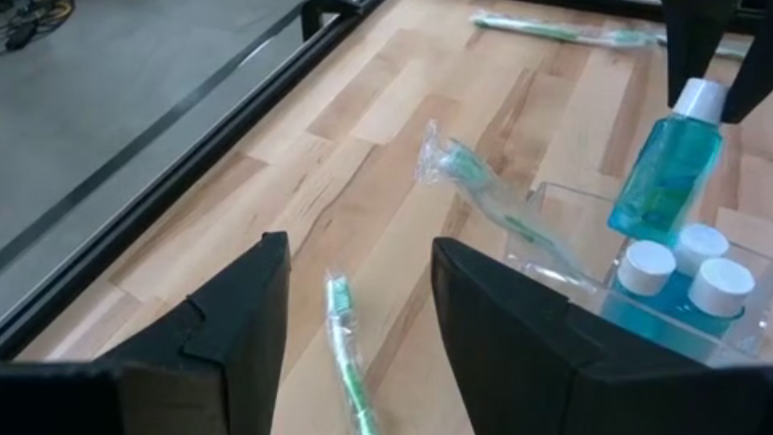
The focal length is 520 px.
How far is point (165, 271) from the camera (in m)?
0.417
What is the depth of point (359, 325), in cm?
36.2
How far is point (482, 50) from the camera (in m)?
0.591
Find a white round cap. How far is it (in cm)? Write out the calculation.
Location: (648, 259)
Edge pixels: (634, 291), (657, 244)
Size in pixels = √((657 - 634)² + (291 - 244)²) = 52 px
Physical size ≈ 2.8 cm
Distance = focal length × physical size / size in pixels = 520 × 2.8 / 52 = 28.0 cm
